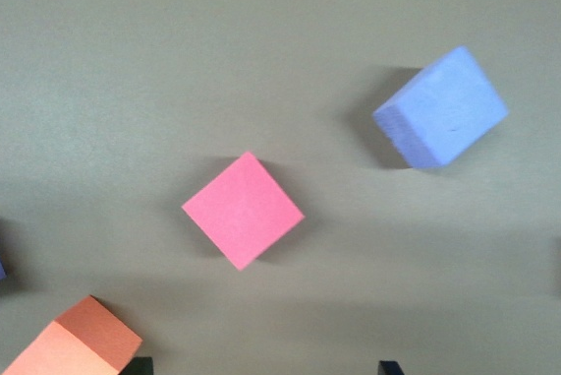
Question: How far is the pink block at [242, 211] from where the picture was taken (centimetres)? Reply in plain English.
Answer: The distance from the camera to the pink block at [242, 211] is 26.1 cm.

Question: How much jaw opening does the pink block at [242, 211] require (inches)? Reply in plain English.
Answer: The pink block at [242, 211] has a width of 2.3 in.

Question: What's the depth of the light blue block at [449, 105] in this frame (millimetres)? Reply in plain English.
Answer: Measured from the camera, the light blue block at [449, 105] is 263 mm away.

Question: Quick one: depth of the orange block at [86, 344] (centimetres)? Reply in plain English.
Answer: From the lens, the orange block at [86, 344] is about 26.8 cm away.

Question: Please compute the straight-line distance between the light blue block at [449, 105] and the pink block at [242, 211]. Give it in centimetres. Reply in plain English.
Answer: The real-world distance between the light blue block at [449, 105] and the pink block at [242, 211] is approximately 16.1 cm.

